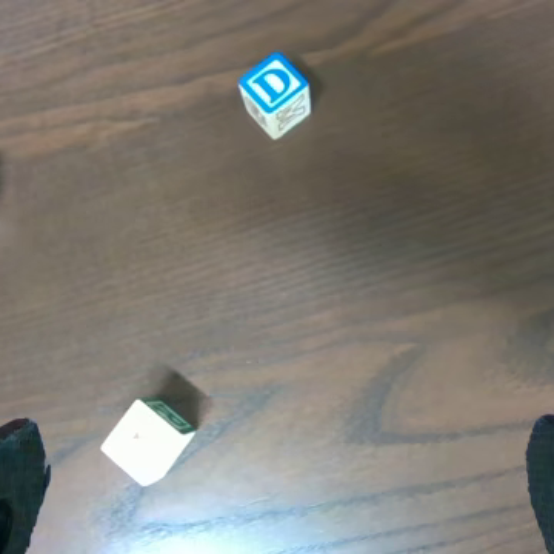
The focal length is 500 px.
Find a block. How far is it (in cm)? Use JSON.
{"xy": [274, 86], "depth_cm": 27.9}
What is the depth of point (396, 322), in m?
0.273
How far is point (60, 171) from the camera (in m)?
0.316
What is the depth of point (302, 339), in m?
0.276
